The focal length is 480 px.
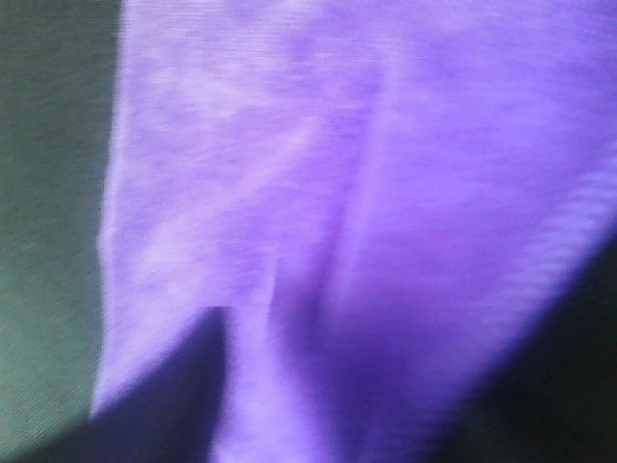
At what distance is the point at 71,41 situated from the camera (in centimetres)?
14.5

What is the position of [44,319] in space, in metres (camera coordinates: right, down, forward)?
(-0.097, 0.039, 0.179)

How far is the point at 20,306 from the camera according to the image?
0.611 feet

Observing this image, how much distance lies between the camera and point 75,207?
0.517 ft

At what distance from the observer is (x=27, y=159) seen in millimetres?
166

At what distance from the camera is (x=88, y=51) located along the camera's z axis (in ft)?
0.467

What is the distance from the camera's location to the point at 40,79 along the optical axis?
0.155 metres

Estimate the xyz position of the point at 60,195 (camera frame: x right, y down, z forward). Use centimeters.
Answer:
(-8.2, -0.6, 16.1)

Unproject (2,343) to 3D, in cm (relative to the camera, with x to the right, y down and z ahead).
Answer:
(-12.5, 5.3, 19.9)

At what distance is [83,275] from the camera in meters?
0.163

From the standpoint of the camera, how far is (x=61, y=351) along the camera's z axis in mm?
177

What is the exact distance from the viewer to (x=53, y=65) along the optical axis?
0.151 meters

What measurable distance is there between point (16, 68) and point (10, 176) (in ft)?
0.125
